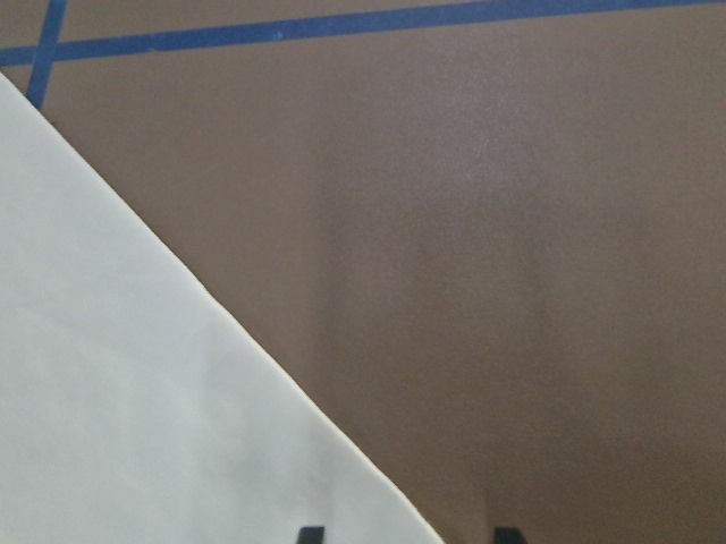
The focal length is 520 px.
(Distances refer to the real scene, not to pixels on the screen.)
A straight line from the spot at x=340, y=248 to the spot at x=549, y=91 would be 3.8 in long.
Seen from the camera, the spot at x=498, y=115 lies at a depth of 7.7 in.
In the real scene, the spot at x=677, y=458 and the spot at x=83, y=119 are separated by 10.1 in, point to point.
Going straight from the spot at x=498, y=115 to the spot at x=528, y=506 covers 5.3 in.
